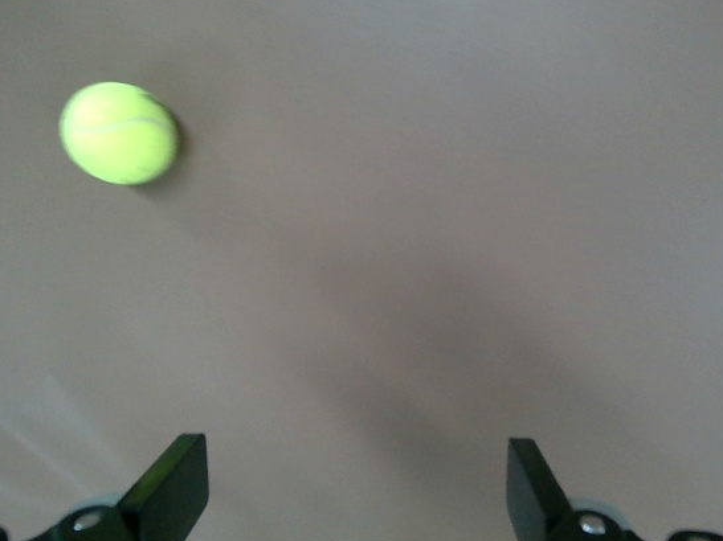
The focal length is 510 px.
Seen from the wrist camera, the yellow-green tennis ball is offset from the fingertips by one hundred seventy millimetres to the left.
The camera sees the yellow-green tennis ball at a depth of three hundred thirty-five millimetres.
